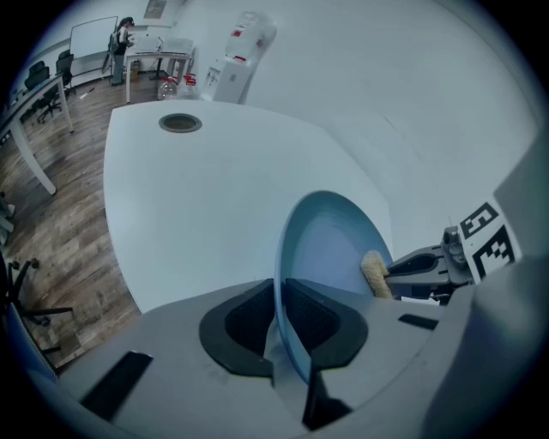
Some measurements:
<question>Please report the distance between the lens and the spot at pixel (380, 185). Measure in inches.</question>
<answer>roughly 26.0in</answer>
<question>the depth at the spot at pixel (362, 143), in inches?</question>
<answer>roughly 24.6in</answer>
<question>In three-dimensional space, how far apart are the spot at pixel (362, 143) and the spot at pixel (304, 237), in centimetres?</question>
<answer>roughly 81.6cm</answer>
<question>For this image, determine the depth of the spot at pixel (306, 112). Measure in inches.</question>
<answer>roughly 28.8in</answer>
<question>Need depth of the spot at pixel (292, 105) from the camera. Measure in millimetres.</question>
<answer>roughly 759mm</answer>
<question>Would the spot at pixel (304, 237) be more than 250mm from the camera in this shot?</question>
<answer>nope</answer>
